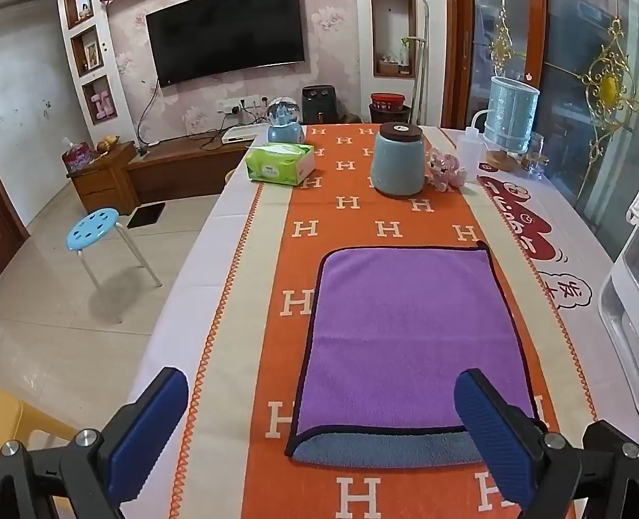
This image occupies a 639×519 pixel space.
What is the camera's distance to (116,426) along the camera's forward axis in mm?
66

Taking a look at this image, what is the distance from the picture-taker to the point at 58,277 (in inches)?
67.20

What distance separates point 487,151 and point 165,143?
7.611ft

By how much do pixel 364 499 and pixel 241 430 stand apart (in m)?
0.156

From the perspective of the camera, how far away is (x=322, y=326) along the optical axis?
415 mm

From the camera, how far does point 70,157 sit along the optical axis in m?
1.788

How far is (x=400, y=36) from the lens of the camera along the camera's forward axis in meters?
1.732

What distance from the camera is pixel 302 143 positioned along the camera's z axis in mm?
893

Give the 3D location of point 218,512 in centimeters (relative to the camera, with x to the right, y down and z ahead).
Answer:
(-10.6, 25.9, 24.0)

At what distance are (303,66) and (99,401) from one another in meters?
2.330

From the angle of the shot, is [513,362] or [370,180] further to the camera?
[370,180]

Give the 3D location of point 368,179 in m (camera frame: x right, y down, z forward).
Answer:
(0.113, -0.183, 0.711)

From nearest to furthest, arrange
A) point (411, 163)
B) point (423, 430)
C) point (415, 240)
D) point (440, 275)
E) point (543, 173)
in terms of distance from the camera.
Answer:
point (423, 430)
point (440, 275)
point (415, 240)
point (411, 163)
point (543, 173)

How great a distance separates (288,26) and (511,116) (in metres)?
1.731

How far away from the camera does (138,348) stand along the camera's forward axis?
1.278m

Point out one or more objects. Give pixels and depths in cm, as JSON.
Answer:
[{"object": "orange H-patterned cloth", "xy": [356, 500], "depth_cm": 25.0}, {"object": "blue lamp", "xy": [509, 117], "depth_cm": 64.9}, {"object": "green tissue pack", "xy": [281, 166], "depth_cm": 68.4}, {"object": "pink toy", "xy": [447, 168], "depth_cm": 63.8}, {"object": "blue-grey jar", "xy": [397, 161], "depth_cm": 59.5}, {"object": "purple towel", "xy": [403, 334], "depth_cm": 39.7}]

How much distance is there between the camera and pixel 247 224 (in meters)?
0.608

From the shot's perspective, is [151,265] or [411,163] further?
[151,265]
